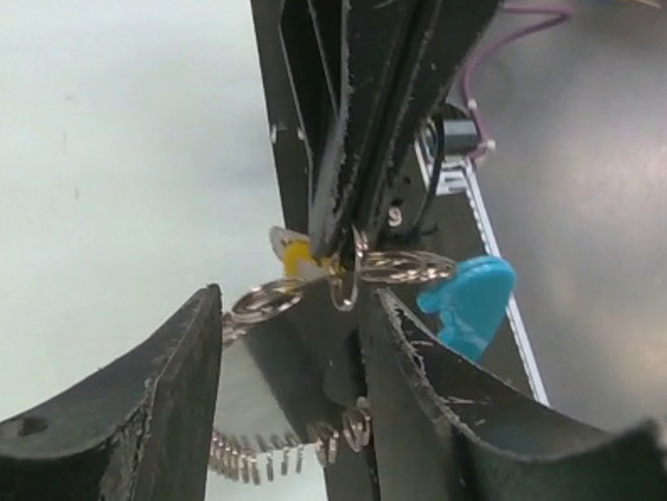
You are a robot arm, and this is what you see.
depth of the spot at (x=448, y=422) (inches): 3.1
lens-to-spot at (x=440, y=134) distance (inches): 22.8
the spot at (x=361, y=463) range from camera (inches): 17.7
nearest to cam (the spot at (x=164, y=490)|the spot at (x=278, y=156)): spot at (x=164, y=490)
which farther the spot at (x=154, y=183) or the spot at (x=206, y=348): spot at (x=154, y=183)
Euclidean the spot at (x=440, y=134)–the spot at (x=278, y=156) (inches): 5.6
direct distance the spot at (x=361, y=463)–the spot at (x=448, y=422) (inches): 15.3
